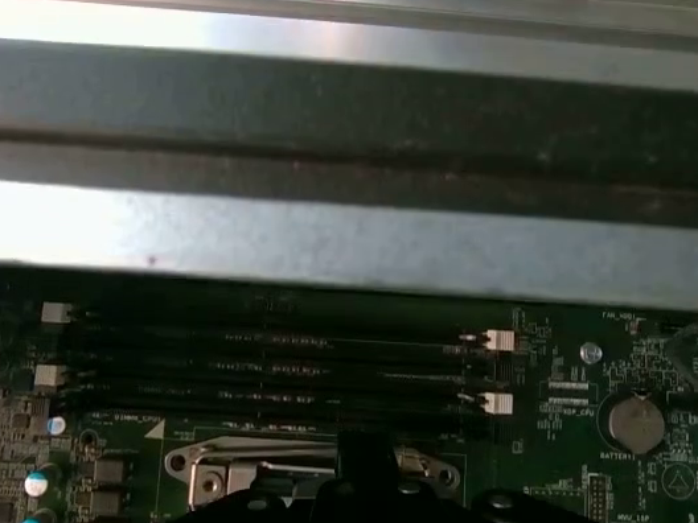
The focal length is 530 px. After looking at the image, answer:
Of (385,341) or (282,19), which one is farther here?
(282,19)

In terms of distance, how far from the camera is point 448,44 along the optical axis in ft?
0.756

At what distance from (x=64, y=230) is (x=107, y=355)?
0.157 meters

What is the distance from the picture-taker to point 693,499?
7.57 inches

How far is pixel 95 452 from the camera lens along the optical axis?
179 millimetres

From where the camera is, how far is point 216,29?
0.224 meters

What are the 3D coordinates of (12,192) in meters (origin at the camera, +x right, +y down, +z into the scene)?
(-0.027, -0.006, 0.041)

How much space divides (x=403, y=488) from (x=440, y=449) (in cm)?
7.7

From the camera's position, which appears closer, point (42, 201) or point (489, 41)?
point (42, 201)

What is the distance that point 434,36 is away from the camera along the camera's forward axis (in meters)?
0.231

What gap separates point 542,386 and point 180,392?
130 millimetres

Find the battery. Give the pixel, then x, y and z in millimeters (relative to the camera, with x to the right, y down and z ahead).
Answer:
(635, 425), at (101, 58, 188)

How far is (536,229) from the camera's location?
44mm

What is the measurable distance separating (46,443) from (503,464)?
0.526 feet

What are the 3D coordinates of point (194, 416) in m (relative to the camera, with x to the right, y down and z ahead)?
(-0.054, 0.055, 0.183)

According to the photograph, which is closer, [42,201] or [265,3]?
[42,201]

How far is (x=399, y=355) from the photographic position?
0.620 ft

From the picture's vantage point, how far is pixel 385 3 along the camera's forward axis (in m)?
0.231
